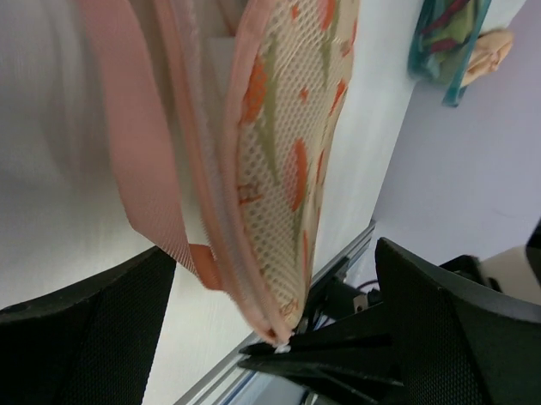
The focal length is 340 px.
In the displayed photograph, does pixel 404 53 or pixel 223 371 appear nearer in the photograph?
pixel 223 371

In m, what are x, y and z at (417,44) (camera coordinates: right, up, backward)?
(0.227, 0.244, -0.510)

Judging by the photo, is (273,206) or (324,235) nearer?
(273,206)

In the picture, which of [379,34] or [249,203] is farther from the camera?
[379,34]

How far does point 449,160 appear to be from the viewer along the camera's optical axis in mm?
685

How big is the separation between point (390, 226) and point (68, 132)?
0.753 meters

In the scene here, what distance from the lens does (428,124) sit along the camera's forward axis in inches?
27.19

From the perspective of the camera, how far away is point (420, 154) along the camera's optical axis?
71.1 cm

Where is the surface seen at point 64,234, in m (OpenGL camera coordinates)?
(-0.083, -0.013, -0.136)

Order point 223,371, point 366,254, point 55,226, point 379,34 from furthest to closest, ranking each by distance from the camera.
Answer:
point 366,254 > point 379,34 > point 223,371 > point 55,226

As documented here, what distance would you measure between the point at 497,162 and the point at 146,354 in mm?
728

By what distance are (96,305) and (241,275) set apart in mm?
47

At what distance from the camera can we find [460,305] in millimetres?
79

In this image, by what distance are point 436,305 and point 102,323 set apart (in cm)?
9.1

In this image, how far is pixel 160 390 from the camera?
238mm

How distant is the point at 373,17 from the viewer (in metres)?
0.338

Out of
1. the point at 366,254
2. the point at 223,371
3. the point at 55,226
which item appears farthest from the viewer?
the point at 366,254

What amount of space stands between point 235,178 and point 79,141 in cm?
6.7

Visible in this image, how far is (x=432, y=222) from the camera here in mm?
729

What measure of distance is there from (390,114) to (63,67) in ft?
1.684

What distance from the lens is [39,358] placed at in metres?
0.067

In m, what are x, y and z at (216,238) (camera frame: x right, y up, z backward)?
(-0.018, -0.012, -0.111)

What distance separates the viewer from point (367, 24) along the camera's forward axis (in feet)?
1.078
